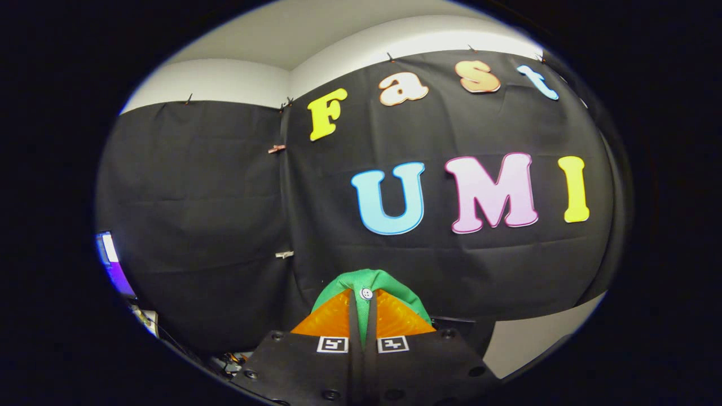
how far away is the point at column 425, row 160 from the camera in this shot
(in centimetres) About 67.8 centimetres from the camera.
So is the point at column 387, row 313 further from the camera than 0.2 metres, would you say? No
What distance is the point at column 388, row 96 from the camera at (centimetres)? 72.6 centimetres.
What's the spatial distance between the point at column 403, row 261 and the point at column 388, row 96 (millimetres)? They're about 875 millimetres apart.
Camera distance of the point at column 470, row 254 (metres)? About 0.606 metres.
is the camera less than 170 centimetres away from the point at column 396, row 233 Yes
